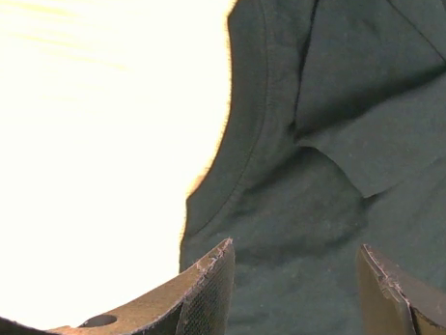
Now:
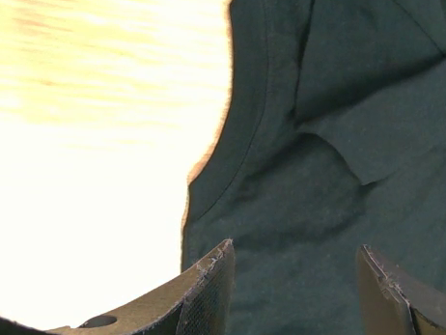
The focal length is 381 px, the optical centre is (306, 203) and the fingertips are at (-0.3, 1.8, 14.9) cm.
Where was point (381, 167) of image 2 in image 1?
[383, 179]
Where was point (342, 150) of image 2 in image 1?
[342, 163]
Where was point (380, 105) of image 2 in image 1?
[383, 118]
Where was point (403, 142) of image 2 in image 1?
[406, 155]
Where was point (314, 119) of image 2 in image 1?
[314, 132]
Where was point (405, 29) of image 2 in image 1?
[409, 40]
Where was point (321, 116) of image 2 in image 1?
[322, 129]
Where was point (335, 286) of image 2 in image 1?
[336, 299]
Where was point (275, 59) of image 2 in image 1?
[275, 71]
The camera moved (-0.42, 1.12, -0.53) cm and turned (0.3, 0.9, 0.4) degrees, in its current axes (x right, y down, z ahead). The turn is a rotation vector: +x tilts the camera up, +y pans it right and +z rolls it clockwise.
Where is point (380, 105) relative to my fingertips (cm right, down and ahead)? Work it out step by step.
Match in image 1: (383, 118)
Lens distortion: small
Without the rotation = (383, 118) rotated by (-0.3, -0.9, -0.4) degrees = (376, 120)
Shift in y = 120 - 105 = 15 px
Pixels from centre = 120 - 203 = -83 px
Depth = (focal length · move down - pixels from centre · move ahead) / shift = (381 · 1.12 - (-83) · (-0.53)) / 15 = (426.72 - 43.99) / 15 = 382.73 / 15 = 25.5 cm
Right of the camera = (x - centre x) · depth / focal length = (380 - 306) · 25.5 / 381 = 5.0 cm
Down from the camera = (y - centre y) · depth / focal length = (105 - 203) · 25.5 / 381 = -6.6 cm
Offset = (right, down, depth) - fingertips = (5.0, -6.6, 25.5) - (-0.3, 1.8, 14.9) = (5.3, -8.4, 10.6) cm
Would the fingertips close on that exact spot? no
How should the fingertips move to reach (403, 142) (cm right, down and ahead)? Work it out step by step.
Match in image 1: (406, 155)
Lens distortion: small
Without the rotation = (406, 155) rotated by (-0.3, -0.9, -0.4) degrees = (399, 157)
Shift in y = 157 - 142 = 15 px
Pixels from centre = 157 - 203 = -46 px
Depth = (focal length · move down - pixels from centre · move ahead) / shift = (381 · 1.12 - (-46) · (-0.53)) / 15 = (426.72 - 24.38) / 15 = 402.34 / 15 = 26.8 cm
Right of the camera = (x - centre x) · depth / focal length = (403 - 306) · 26.8 / 381 = 6.8 cm
Down from the camera = (y - centre y) · depth / focal length = (142 - 203) · 26.8 / 381 = -4.3 cm
Offset = (right, down, depth) - fingertips = (6.8, -4.3, 26.8) - (-0.3, 1.8, 14.9) = (7.1, -6.1, 11.9) cm
Would the fingertips close on that exact spot? no
